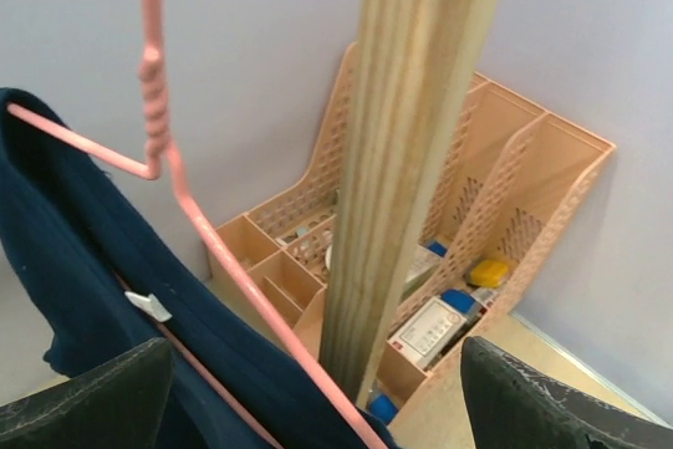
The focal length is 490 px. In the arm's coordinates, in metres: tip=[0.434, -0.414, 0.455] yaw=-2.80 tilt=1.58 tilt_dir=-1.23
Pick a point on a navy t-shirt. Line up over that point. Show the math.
Navy t-shirt: pixel (54, 219)
Going straight down, the gripper lands at: (312, 403)
Gap right in the image ≈ -0.120 m
Gap up in the image ≈ 0.082 m
Image right, in the arm's axes = (cos(yaw), sin(yaw)) = (cos(-2.80), sin(-2.80)) = (-0.942, -0.335)
Image up, in the arm's axes = (-sin(yaw), cos(yaw)) = (0.335, -0.942)
Move = gap right × image right + gap up × image up = -0.120 × (-0.942, -0.335) + 0.082 × (0.335, -0.942) = (0.141, -0.037) m
New position = tip + move = (0.434, -0.414) + (0.141, -0.037) = (0.575, -0.451) m
Distance to move = √(0.141² + (-0.037)²) = 0.146 m
Lined up to begin with (within 0.02 m)? 0.146 ≥ 0.02, so no
